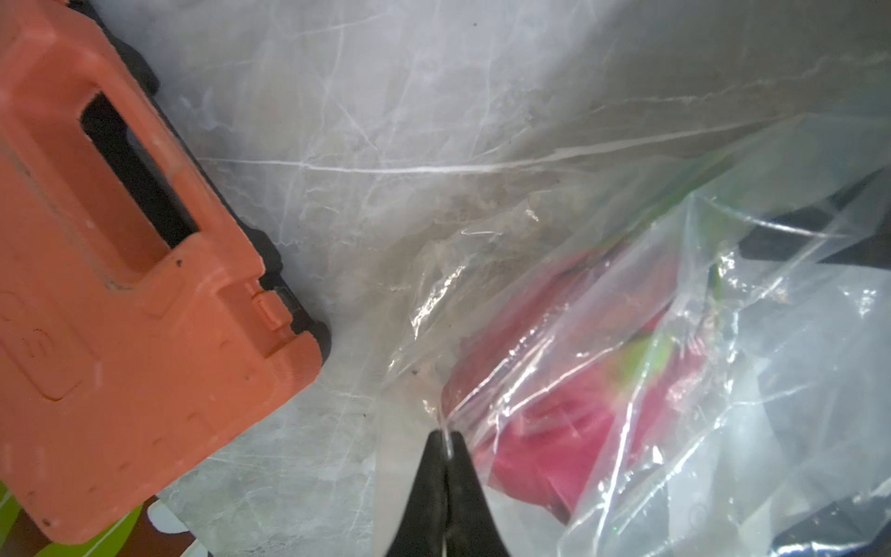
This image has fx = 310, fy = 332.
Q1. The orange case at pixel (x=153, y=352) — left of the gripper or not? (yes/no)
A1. Yes.

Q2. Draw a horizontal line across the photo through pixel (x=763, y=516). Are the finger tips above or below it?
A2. Above.

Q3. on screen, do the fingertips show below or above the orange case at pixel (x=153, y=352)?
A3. Below.

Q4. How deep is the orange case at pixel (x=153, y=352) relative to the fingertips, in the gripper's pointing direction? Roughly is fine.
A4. Roughly 6 centimetres.

